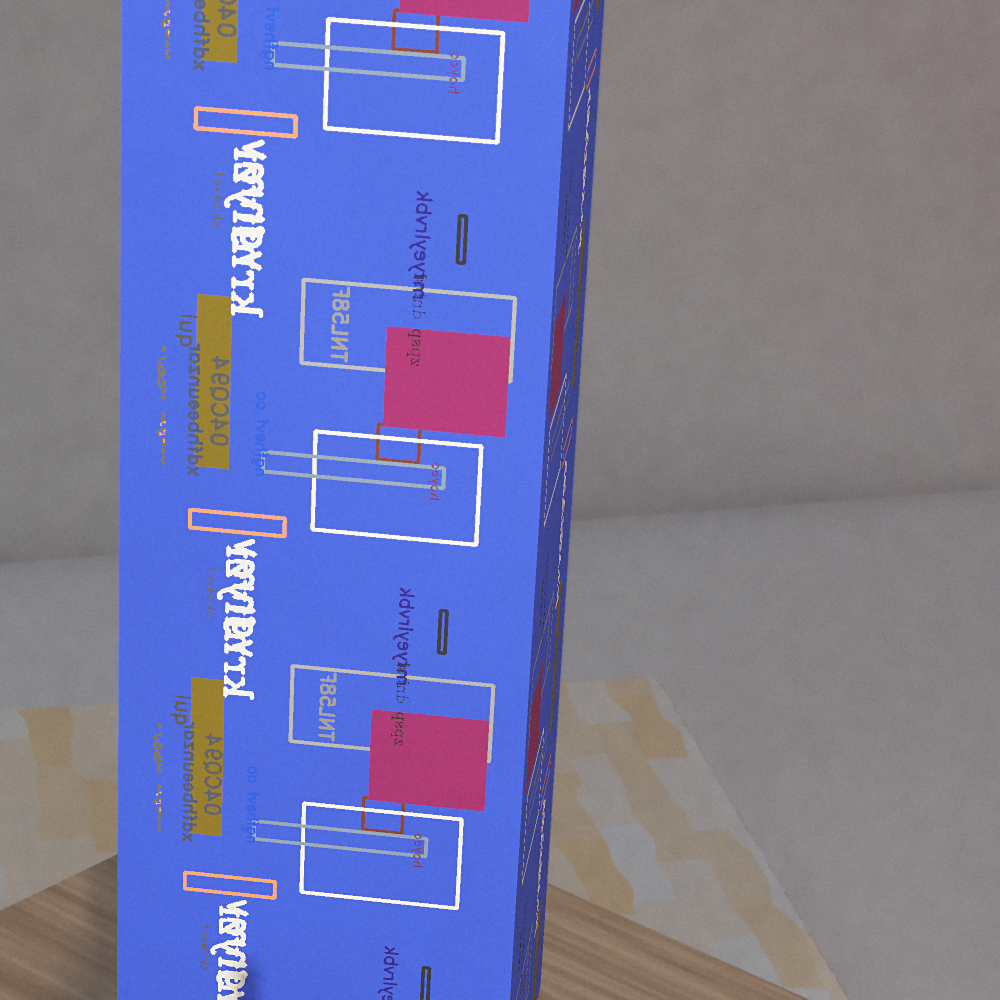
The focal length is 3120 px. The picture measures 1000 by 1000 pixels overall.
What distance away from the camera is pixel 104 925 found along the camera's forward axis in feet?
2.10

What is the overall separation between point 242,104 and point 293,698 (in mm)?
103

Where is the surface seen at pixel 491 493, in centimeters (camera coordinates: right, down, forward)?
(-0.1, -0.1, 51.1)

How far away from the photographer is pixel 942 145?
3612 millimetres

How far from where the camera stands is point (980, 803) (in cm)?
304.8

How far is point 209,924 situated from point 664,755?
117.7cm

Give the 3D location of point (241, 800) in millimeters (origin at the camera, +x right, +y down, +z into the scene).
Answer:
(-44, 52, 538)

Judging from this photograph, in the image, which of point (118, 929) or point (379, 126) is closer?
point (379, 126)

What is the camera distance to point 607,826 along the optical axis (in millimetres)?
1636

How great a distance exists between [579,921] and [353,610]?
0.15 m

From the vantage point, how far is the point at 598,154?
348.6cm

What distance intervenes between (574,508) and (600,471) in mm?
53

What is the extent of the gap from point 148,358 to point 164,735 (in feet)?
0.22

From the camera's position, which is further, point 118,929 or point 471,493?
point 118,929

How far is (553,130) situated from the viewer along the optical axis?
1.596 feet

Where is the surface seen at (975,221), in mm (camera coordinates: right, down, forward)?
(558, -327, 3664)

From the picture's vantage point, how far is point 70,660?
323.9cm

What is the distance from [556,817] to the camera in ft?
5.39

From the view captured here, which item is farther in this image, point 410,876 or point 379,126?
point 410,876

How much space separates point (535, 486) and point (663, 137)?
3.02 metres

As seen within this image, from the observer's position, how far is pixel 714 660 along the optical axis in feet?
10.89
